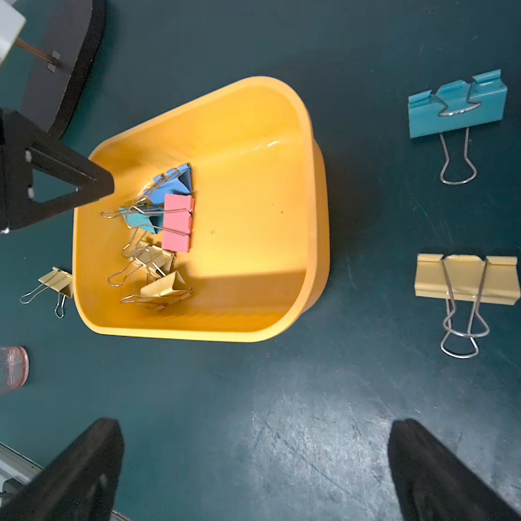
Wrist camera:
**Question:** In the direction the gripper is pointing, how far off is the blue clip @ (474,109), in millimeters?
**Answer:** about 151mm

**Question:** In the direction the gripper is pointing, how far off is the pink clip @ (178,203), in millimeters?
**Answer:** about 233mm

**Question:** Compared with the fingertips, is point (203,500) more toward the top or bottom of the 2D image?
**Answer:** bottom

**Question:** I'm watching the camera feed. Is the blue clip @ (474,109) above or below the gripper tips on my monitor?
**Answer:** above

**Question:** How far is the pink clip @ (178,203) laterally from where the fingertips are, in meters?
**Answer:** left: 0.069m

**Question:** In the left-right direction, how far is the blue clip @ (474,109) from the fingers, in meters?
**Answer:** right: 0.138m

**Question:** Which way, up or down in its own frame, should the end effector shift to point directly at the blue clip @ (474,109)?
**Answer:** up

